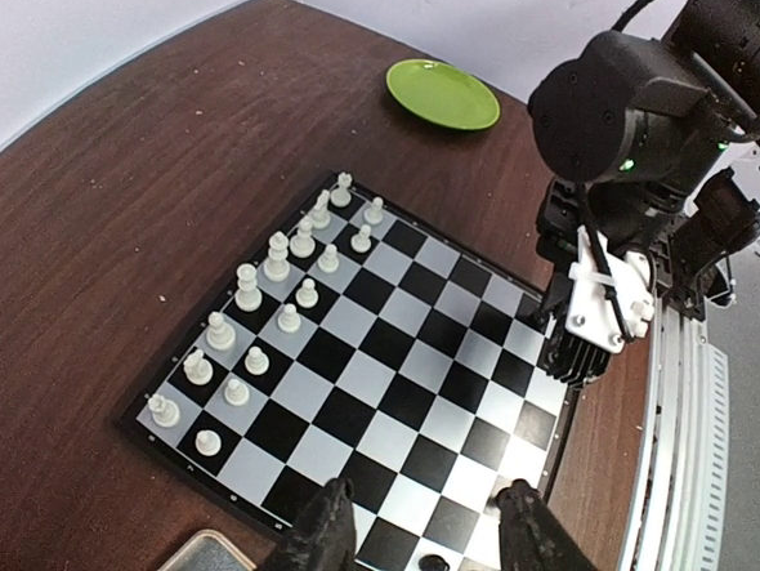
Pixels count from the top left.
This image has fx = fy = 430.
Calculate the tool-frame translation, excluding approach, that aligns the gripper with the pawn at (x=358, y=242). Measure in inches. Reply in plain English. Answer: It's 2.2 in left and 1.2 in down.
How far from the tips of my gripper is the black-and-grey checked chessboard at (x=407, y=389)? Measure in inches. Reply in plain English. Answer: Something like 8.0 in.
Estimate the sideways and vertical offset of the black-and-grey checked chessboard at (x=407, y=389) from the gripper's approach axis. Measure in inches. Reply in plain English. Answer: Shift 0.6 in left and 4.2 in down.
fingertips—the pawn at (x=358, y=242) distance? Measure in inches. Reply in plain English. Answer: roughly 10.5 in
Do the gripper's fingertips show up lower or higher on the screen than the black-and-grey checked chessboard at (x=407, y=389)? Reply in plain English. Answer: In the frame, the gripper's fingertips appear lower than the black-and-grey checked chessboard at (x=407, y=389).
